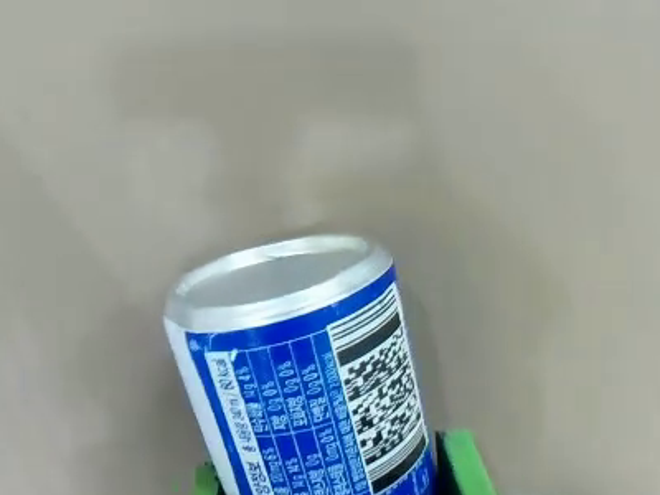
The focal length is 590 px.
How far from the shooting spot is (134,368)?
0.527ft

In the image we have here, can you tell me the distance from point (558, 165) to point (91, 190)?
128 millimetres

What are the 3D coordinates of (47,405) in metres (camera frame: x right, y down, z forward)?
(-0.085, 0.046, 0.160)

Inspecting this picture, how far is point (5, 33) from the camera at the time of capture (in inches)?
5.47

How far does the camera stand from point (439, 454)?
0.125 m

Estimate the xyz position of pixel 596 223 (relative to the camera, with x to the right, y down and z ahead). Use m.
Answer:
(0.079, -0.008, 0.165)

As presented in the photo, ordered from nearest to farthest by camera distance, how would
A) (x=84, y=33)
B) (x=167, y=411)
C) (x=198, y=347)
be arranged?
(x=198, y=347), (x=84, y=33), (x=167, y=411)

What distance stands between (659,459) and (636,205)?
0.095 meters

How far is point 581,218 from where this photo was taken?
6.46 inches

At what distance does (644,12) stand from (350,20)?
8.9 cm

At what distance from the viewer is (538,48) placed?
153 millimetres

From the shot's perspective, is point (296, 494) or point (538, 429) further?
point (538, 429)

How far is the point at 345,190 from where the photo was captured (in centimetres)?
15.7

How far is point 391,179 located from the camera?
0.515ft

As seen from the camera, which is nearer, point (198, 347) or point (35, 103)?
point (198, 347)

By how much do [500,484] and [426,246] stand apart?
0.085 metres

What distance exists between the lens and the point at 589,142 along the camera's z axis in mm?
160
